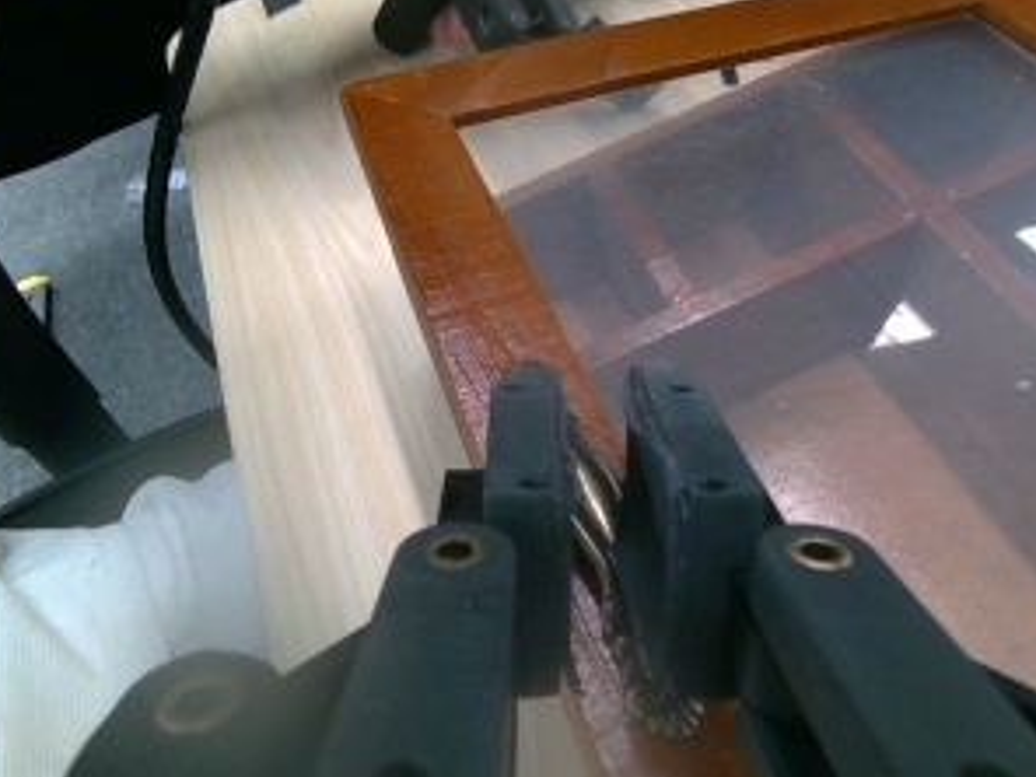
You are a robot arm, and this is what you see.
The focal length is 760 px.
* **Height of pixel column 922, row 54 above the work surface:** 18 mm
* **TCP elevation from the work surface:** 105 mm
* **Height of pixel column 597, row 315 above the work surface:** 50 mm
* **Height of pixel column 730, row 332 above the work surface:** 40 mm
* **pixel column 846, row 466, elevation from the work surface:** 33 mm
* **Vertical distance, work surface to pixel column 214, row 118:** 0 mm
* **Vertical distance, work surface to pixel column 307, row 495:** 0 mm
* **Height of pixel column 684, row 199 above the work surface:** 42 mm
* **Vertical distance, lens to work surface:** 202 mm
